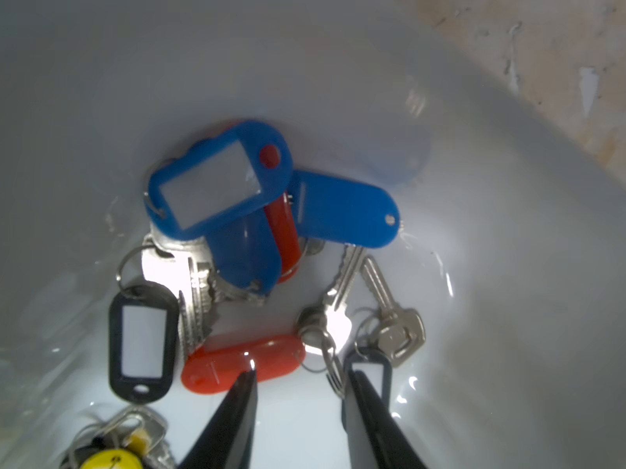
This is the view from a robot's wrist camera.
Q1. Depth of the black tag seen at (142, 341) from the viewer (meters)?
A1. 0.095 m

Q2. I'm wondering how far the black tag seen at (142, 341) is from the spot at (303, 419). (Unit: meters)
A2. 0.080 m

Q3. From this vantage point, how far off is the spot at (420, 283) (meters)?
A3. 0.122 m

